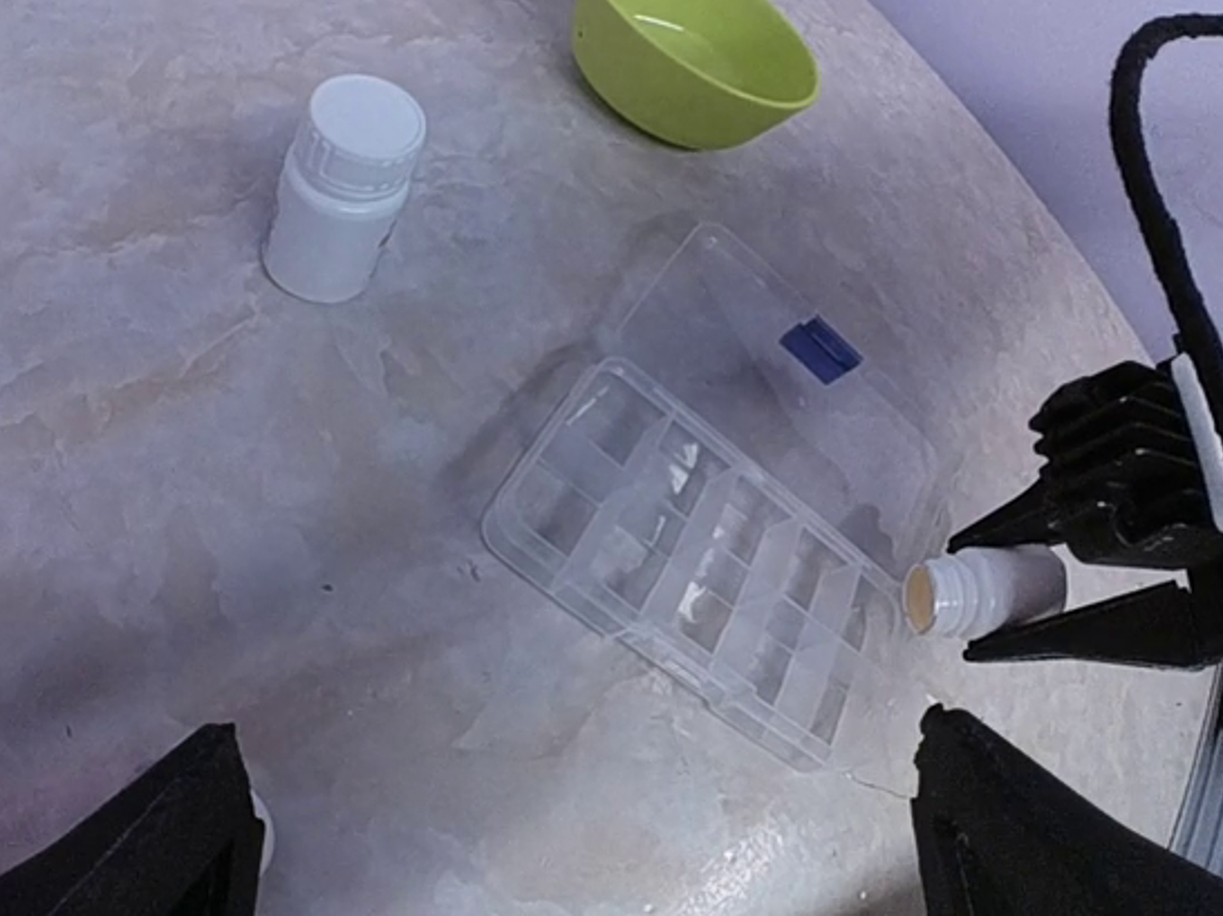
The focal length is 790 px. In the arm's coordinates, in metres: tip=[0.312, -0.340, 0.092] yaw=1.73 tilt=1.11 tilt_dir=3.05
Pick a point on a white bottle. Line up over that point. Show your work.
White bottle: pixel (350, 164)
Going straight down, the gripper lands at: (417, 801)
Gap right in the picture ≈ -0.042 m
Gap up in the picture ≈ 0.124 m
Picture right, in the arm's axes = (cos(yaw), sin(yaw)) = (cos(1.73), sin(1.73)) = (-0.159, 0.987)
Picture up, in the arm's axes = (-sin(yaw), cos(yaw)) = (-0.987, -0.159)
Move = gap right × picture right + gap up × picture up = -0.042 × (-0.159, 0.987) + 0.124 × (-0.987, -0.159) = (-0.116, -0.061) m
Target = tip + move = (0.312, -0.340) + (-0.116, -0.061) = (0.196, -0.401) m
Distance to move = √((-0.116)² + (-0.061)²) = 0.131 m
Lined up to begin with (within 0.02 m)? 0.131 ≥ 0.02, so no
